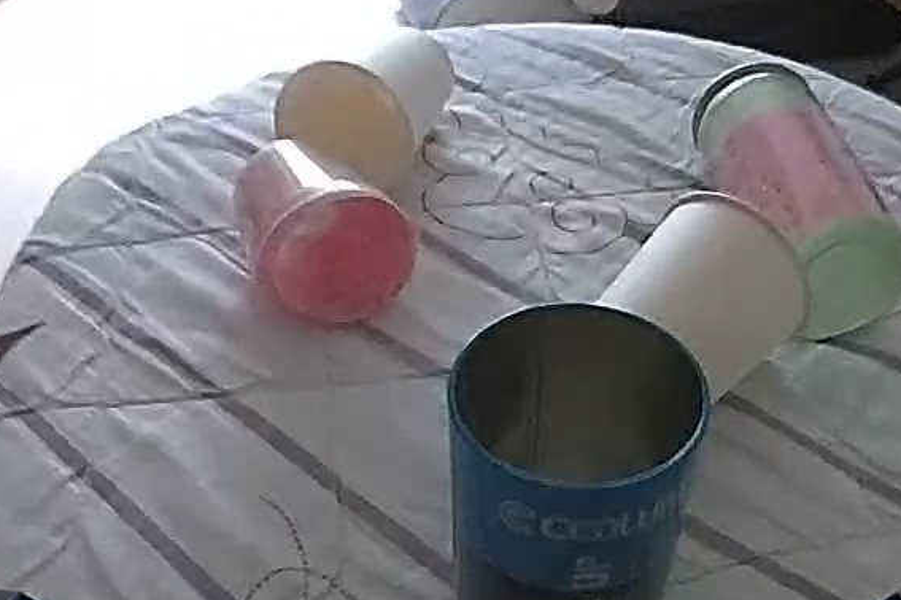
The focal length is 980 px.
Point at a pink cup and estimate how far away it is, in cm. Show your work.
Location: (329, 250)
Opposite edges: (235, 194), (401, 290)
Apparent size = √((401 - 235)² + (290 - 194)²) = 192 px
Physical size ≈ 8.3 cm
Depth = focal length · physical size / apparent size = 980 · 8.3 / 192 = 42.4 cm
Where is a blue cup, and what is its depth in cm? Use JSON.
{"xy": [576, 407], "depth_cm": 27.4}
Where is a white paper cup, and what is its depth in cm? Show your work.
Location: (717, 278)
Opposite edges: (652, 233), (781, 345)
Apparent size = √((781 - 652)² + (345 - 233)²) = 171 px
Physical size ≈ 6.6 cm
Depth = focal length · physical size / apparent size = 980 · 6.6 / 171 = 37.8 cm
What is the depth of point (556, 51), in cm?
59.0
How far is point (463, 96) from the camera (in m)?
0.553
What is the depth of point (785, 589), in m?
0.313
